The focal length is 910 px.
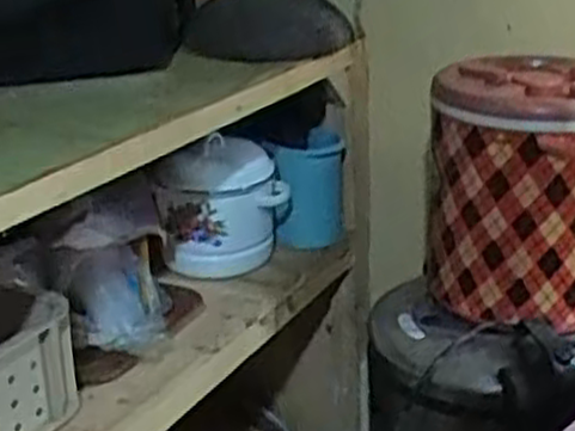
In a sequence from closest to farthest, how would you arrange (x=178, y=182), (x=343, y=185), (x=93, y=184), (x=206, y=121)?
(x=93, y=184) → (x=206, y=121) → (x=178, y=182) → (x=343, y=185)

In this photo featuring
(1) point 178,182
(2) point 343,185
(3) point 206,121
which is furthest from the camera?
(2) point 343,185

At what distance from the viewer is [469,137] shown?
117.5 cm

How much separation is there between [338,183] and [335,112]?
0.12 m

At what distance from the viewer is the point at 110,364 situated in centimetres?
111.4

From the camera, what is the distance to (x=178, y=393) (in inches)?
45.16

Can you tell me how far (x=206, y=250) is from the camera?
4.474 feet

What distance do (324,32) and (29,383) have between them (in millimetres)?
739

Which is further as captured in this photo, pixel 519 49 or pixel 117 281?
pixel 519 49

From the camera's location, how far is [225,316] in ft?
4.23

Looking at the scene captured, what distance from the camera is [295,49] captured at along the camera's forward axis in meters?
1.37

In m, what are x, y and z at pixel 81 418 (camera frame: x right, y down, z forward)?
(-0.232, 0.229, 1.039)

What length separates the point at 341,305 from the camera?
5.257ft

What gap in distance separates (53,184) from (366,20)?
0.78 m

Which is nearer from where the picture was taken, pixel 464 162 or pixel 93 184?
pixel 93 184

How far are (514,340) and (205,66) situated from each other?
1.757 ft

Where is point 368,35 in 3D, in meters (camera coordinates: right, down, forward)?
(0.137, -0.305, 1.534)

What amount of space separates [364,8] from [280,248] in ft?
1.39

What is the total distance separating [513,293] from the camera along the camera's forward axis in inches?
46.80

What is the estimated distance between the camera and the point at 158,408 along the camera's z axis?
3.643ft

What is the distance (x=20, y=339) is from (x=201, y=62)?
453 millimetres

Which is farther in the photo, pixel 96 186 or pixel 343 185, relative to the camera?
pixel 343 185

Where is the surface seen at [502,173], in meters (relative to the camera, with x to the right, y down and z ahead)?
(0.272, -0.053, 1.147)
